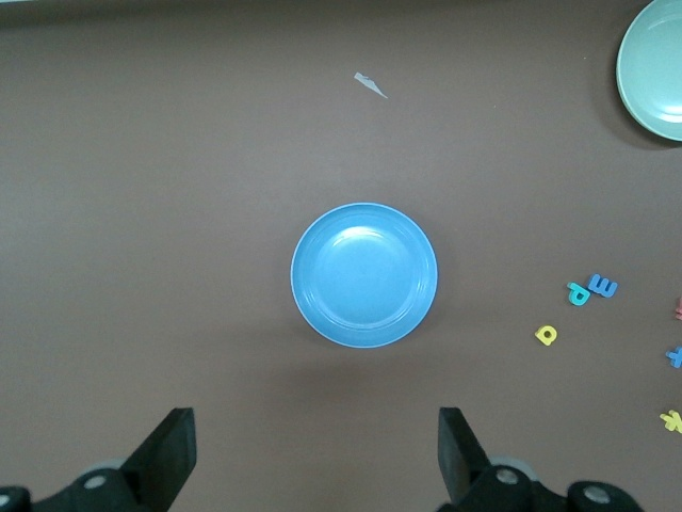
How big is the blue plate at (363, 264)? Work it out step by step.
Real span ≈ 19.5 cm
Edge pixels: (291, 275), (436, 275)
Span in pixels = 436 − 291 = 145 px
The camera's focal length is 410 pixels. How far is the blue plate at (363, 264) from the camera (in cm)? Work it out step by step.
Depth = focal length × real span ÷ span in pixels = 410 × 19.5 ÷ 145 = 55.1 cm
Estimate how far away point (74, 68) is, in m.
0.569
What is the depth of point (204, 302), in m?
0.587
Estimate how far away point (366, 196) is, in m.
0.575
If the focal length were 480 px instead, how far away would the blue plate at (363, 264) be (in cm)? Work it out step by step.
Depth = focal length × real span ÷ span in pixels = 480 × 19.5 ÷ 145 = 64.6 cm
